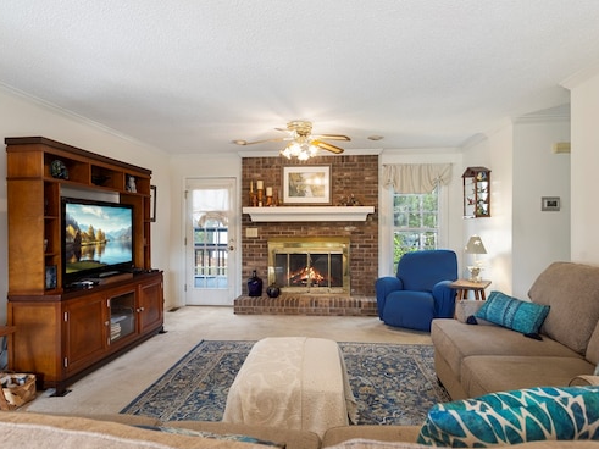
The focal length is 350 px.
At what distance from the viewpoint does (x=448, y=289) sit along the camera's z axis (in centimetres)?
388

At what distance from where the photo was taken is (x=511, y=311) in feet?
7.91

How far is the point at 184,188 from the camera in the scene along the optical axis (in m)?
5.58

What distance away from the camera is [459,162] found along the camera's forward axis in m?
5.16

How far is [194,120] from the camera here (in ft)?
12.2

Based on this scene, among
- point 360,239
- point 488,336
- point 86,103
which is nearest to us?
point 488,336

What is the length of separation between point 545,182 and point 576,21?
6.91 ft

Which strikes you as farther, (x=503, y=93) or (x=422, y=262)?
(x=422, y=262)

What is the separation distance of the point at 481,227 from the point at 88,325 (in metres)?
4.46

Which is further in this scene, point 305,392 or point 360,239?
point 360,239

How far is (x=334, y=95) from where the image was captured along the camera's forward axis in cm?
298

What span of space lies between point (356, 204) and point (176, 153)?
288 centimetres

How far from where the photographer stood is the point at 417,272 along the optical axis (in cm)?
441

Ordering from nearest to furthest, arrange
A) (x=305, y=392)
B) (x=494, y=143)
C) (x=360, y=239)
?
(x=305, y=392), (x=494, y=143), (x=360, y=239)

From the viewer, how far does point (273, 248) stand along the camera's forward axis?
540 centimetres

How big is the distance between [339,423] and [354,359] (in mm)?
1451

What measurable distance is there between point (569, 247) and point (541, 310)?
179cm

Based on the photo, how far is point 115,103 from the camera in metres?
3.20

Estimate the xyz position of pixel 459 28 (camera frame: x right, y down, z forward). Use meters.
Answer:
(0.89, -1.09, 1.96)

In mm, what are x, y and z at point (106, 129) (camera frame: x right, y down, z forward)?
(-2181, -1068, 4039)

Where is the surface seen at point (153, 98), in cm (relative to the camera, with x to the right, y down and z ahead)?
(-126, -109, 308)

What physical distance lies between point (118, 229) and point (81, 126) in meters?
1.13

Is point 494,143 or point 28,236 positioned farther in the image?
point 494,143
